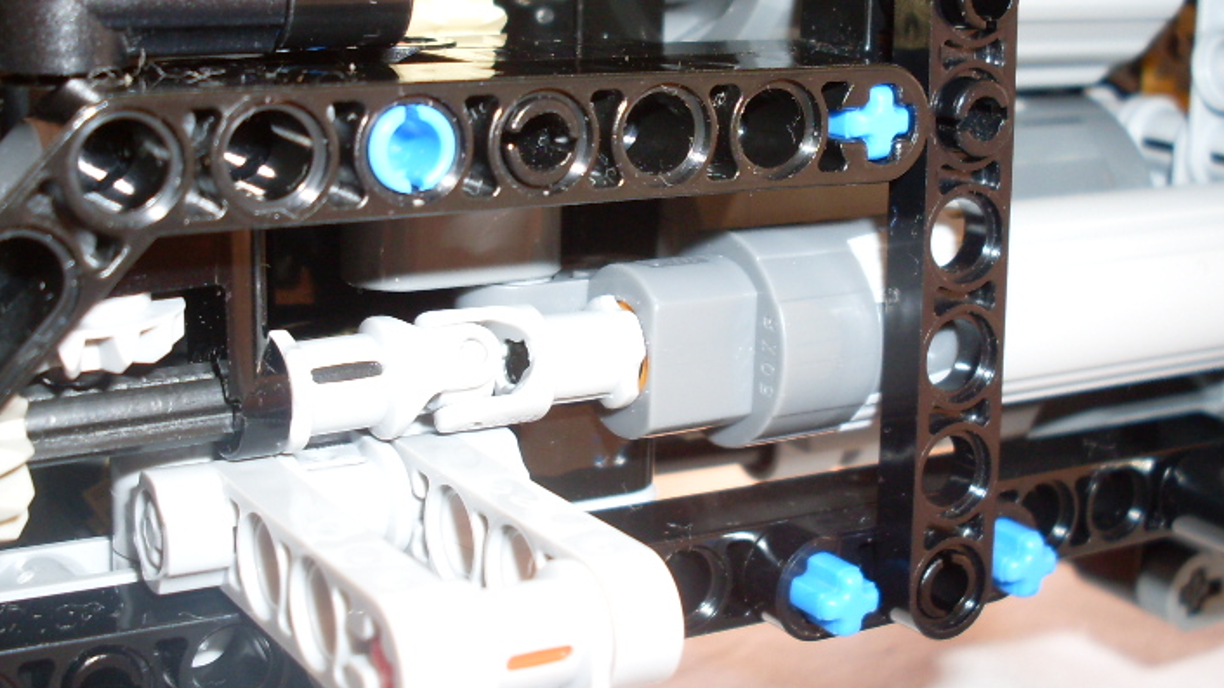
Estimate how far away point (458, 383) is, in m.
0.120
